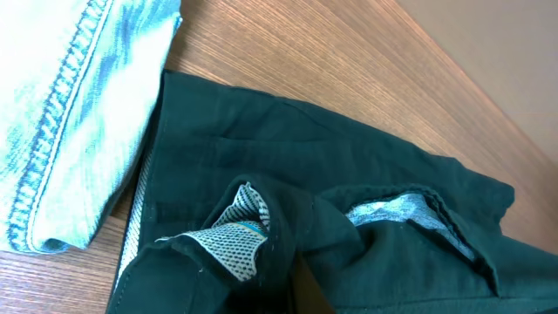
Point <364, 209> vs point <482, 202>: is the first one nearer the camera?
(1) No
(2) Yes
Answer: 2
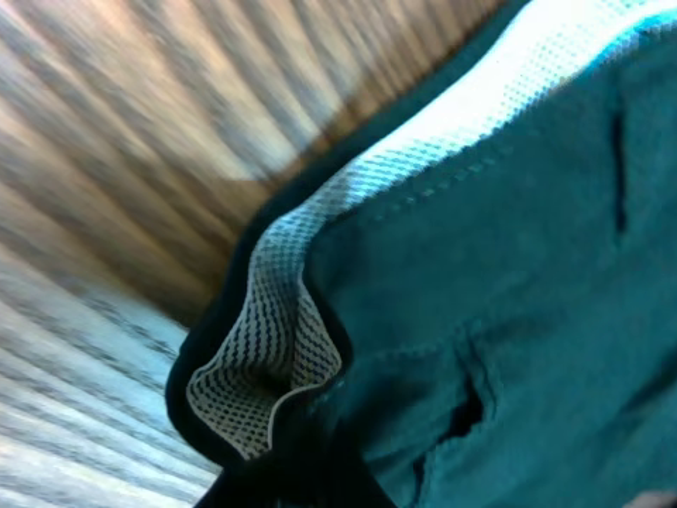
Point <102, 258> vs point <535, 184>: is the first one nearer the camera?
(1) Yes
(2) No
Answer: 1
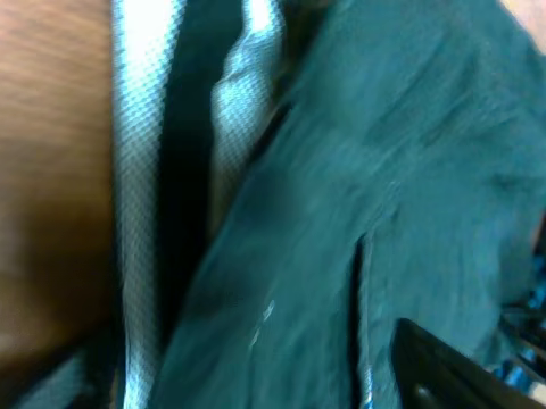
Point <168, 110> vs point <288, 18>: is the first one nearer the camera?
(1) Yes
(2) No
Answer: 1
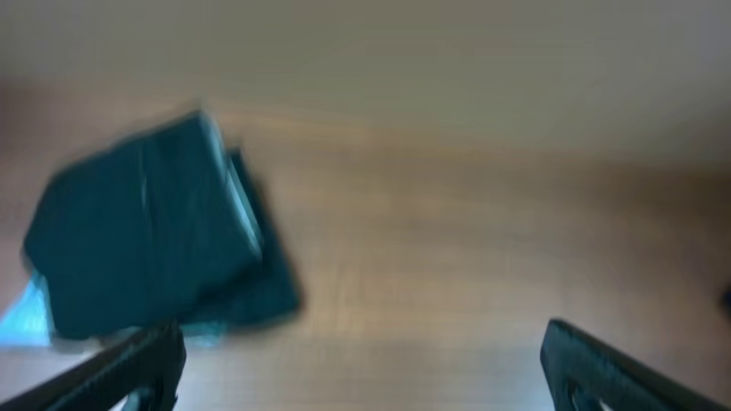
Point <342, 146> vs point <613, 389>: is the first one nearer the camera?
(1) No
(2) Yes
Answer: 1
